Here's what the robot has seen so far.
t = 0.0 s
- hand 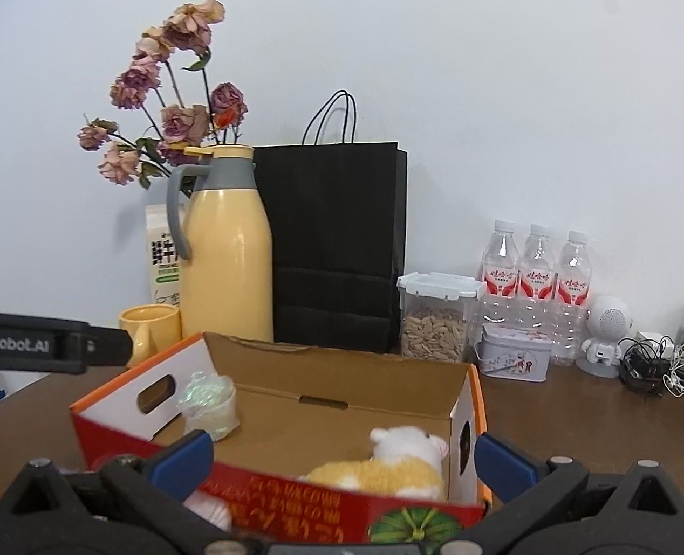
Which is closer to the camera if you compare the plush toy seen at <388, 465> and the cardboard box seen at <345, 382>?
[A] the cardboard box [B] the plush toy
[B] the plush toy
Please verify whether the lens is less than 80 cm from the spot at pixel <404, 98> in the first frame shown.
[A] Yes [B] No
[A] Yes
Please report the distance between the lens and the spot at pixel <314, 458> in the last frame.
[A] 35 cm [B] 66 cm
[A] 35 cm
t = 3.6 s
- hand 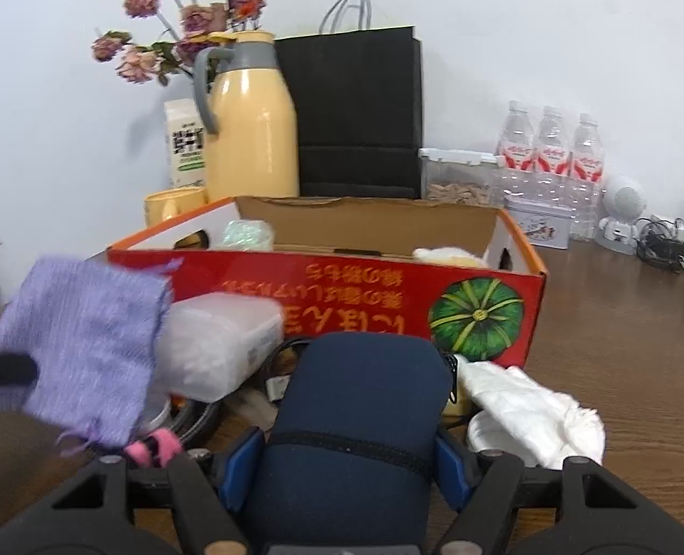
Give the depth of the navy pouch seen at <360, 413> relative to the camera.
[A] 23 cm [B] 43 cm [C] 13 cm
[C] 13 cm
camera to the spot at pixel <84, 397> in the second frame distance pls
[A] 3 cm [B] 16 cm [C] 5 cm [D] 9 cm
[B] 16 cm
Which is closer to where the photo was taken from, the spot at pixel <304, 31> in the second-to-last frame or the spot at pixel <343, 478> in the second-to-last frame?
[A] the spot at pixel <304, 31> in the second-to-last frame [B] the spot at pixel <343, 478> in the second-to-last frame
[B] the spot at pixel <343, 478> in the second-to-last frame
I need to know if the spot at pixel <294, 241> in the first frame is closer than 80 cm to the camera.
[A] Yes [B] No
[A] Yes
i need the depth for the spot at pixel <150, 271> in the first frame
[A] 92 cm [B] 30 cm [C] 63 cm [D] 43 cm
[C] 63 cm
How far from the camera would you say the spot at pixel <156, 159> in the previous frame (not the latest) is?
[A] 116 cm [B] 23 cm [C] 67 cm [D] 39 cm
[C] 67 cm
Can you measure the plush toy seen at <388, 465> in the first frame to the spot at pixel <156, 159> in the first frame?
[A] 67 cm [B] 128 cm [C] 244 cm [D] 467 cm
[A] 67 cm
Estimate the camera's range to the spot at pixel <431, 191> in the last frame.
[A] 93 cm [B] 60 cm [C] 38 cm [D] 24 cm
[B] 60 cm
